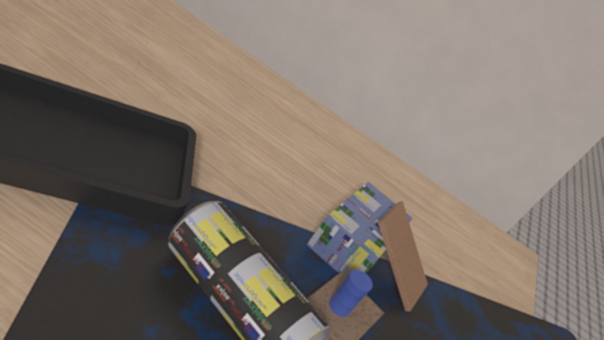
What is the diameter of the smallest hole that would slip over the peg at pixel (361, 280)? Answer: 2.0 cm
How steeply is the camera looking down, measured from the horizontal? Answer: 34 deg
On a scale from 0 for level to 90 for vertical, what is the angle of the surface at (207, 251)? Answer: 55 deg
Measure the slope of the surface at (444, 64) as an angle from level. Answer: 90 deg
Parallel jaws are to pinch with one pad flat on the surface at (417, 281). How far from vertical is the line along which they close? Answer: 39 deg
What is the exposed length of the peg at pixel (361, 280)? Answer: 3.6 cm
